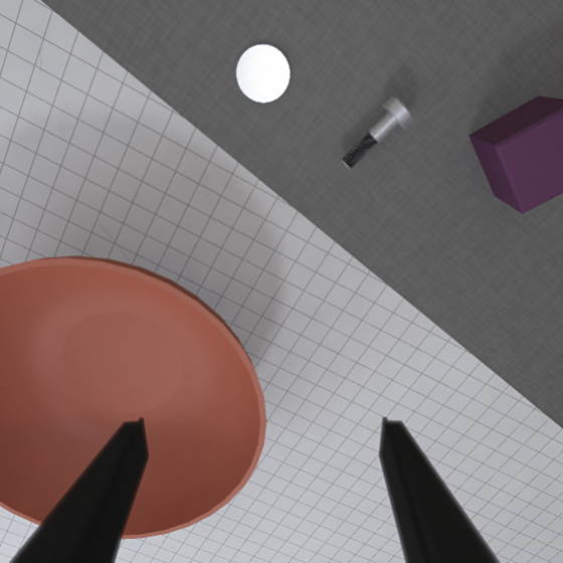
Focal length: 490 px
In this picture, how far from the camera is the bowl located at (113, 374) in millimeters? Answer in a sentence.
That's 285 mm.
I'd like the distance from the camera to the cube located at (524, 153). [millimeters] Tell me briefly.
203 mm or so.
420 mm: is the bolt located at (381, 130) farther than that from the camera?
Nope.
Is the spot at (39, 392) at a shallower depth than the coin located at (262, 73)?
Nope.
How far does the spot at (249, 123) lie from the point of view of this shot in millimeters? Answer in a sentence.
The camera is 231 mm from the spot at (249, 123).
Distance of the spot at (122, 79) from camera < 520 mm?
Yep.
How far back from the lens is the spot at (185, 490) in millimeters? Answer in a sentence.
That's 282 mm.
